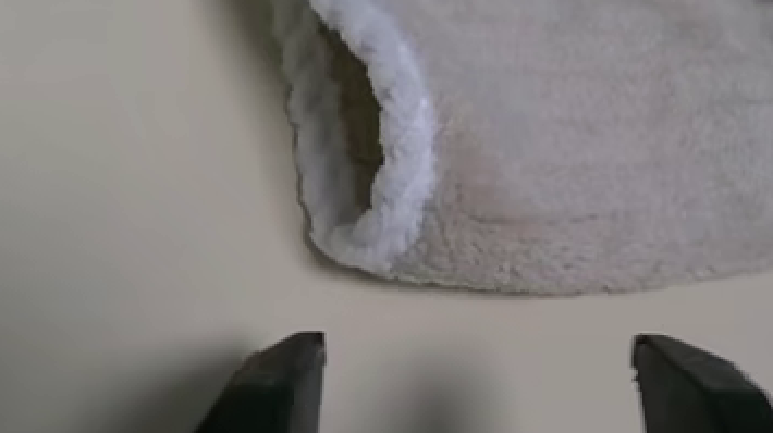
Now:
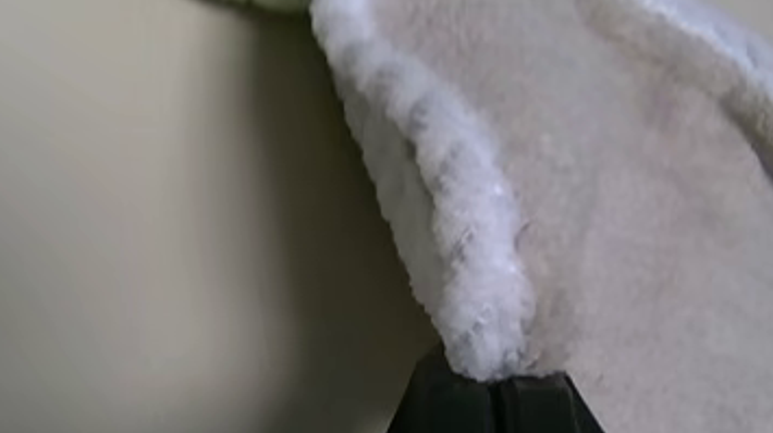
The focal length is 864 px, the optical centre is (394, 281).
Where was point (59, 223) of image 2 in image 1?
[188, 246]
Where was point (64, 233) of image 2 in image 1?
[195, 254]
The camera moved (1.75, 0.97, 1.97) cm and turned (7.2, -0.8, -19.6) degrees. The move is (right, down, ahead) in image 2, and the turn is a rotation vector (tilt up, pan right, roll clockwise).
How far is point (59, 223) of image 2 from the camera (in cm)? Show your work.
In image 1: (188, 246)
Lens distortion: small
With the camera's turn undone = (188, 246) rotated by (-7.2, 0.8, 19.6) degrees = (206, 288)
Shift in x = 206 - 59 = 147 px
Pixels from centre = 206 - 394 = -188 px
Depth = (focal length × move right - pixels from centre × move ahead) / shift = (864 × 1.75 - (-188) × 1.97) / 147 = (1512 - (-370.36)) / 147 = 1882.36 / 147 = 12.8 cm
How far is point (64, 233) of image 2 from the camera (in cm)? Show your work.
In image 1: (195, 254)
Lens distortion: small
With the camera's turn undone = (195, 254) rotated by (-7.2, 0.8, 19.6) degrees = (210, 298)
Shift in x = 210 - 64 = 146 px
Pixels from centre = 210 - 394 = -184 px
Depth = (focal length × move right - pixels from centre × move ahead) / shift = (864 × 1.75 - (-184) × 1.97) / 146 = (1512 - (-362.48)) / 146 = 1874.48 / 146 = 12.8 cm
